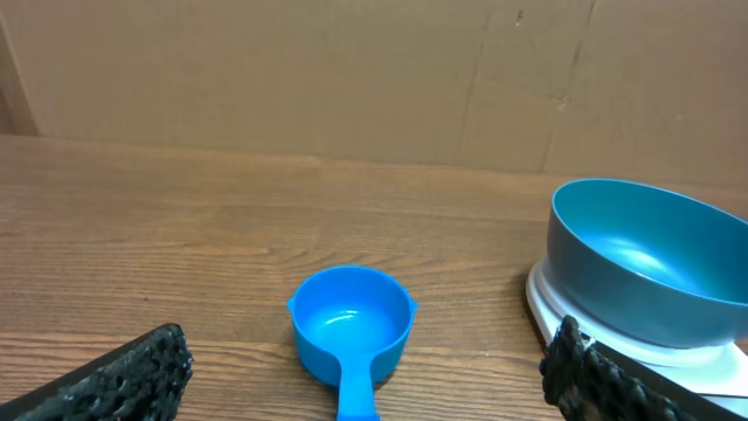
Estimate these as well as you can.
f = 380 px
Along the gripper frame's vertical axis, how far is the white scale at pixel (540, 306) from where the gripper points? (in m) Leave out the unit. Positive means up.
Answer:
-0.144
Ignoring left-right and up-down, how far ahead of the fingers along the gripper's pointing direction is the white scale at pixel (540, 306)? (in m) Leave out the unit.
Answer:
0.185
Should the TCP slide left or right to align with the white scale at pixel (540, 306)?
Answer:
right
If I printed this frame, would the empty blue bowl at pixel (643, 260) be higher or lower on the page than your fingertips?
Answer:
Higher.
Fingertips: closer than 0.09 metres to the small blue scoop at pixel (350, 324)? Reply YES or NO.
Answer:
NO.
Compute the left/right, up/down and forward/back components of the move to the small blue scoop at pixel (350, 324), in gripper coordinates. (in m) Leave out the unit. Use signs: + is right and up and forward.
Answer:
-0.020, -0.148, 0.168
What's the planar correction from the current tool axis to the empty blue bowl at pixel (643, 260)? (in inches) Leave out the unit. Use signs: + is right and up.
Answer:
10.1, -5.0
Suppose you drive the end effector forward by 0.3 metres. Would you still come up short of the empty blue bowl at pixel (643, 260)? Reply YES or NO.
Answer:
NO.
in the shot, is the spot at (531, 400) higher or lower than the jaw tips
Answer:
Lower.
